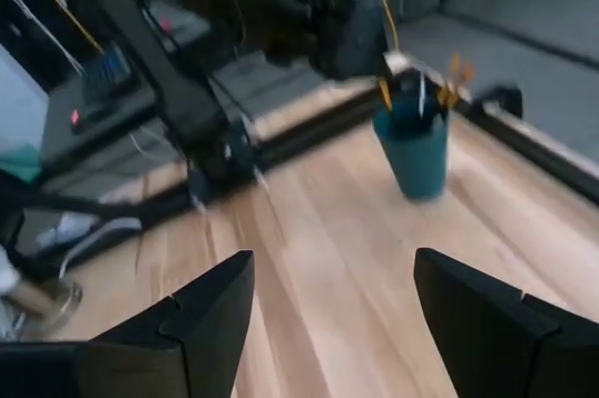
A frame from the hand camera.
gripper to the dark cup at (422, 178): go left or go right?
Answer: Right.
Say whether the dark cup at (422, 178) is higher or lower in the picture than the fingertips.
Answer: Higher.
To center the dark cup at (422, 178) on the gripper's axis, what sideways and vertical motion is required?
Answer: 122 mm right, then 67 mm down.
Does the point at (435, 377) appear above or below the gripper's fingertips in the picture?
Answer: Below.
